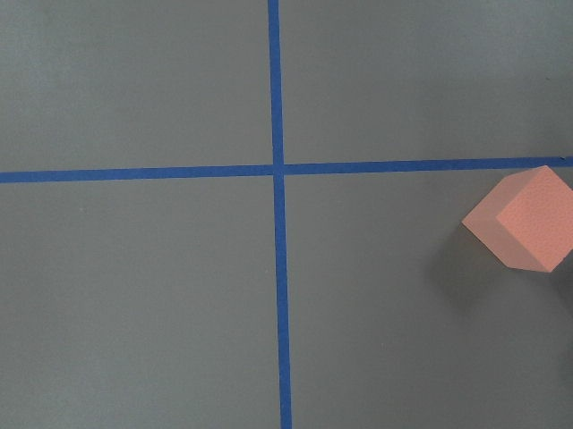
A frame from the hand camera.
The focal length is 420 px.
**Question:** Please tell me the depth of the spot at pixel <229, 202> as seen from the camera. Give it in cm.
**Answer:** 38.1 centimeters

**Question:** Taking depth into account, what's the distance between the spot at pixel <23, 278> and the spot at pixel <263, 222> in cm?
**Answer:** 22.3 centimeters

**Question:** Measure the spot at pixel <180, 407> to the spot at pixel <122, 144>, straight line. Give it in cm.
**Answer:** 24.5 centimeters

**Question:** what depth is the spot at pixel <263, 222> at
Give it in cm.
**Answer:** 38.1 centimeters

**Question:** Please tell me the depth of the spot at pixel <180, 407> as seen from the camera. Give it in cm.
**Answer:** 37.4 centimeters

